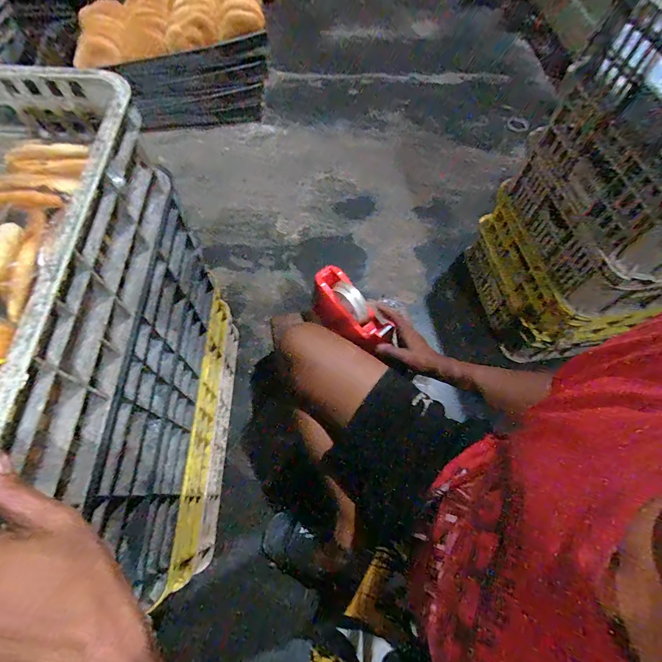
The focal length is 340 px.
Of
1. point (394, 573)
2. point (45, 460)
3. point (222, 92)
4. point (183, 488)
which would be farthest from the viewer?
point (222, 92)

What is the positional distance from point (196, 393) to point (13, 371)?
1.315 feet

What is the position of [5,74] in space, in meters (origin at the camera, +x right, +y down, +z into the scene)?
(-0.378, -0.297, 0.398)

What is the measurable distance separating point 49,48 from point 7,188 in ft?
6.137

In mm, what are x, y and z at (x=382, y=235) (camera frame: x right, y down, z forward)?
(191, -352, 1270)

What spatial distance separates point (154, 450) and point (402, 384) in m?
0.411

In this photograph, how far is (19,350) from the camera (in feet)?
0.825

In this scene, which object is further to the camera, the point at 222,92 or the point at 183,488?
the point at 222,92

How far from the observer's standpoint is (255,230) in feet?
3.919

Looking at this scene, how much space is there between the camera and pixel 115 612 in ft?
0.701

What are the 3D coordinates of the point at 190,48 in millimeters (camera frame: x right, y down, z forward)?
(-499, -1006, 1223)

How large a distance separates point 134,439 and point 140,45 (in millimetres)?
1522

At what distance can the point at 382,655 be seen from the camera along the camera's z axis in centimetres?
43.1

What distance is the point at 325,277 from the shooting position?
692 millimetres

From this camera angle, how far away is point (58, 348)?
11.22 inches

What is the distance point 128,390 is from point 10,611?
0.246 m

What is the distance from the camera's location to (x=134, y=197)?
0.418 m

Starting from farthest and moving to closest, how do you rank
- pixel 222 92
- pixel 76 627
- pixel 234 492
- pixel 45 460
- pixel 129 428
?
pixel 222 92 > pixel 234 492 > pixel 129 428 > pixel 45 460 > pixel 76 627

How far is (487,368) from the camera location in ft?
1.919

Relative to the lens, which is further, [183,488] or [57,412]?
[183,488]

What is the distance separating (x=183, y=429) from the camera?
572mm

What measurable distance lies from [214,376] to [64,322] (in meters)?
0.466

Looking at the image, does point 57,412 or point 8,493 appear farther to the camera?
point 57,412
